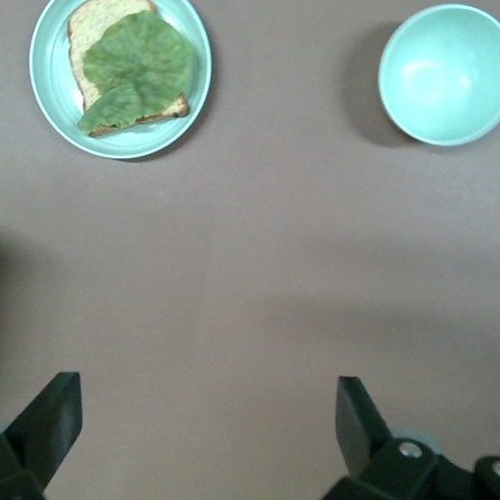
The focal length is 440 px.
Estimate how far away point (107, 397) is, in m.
0.547
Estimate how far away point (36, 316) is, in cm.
53.6
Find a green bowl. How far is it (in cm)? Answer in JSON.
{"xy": [448, 74], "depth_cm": 46.8}
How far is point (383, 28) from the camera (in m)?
0.476
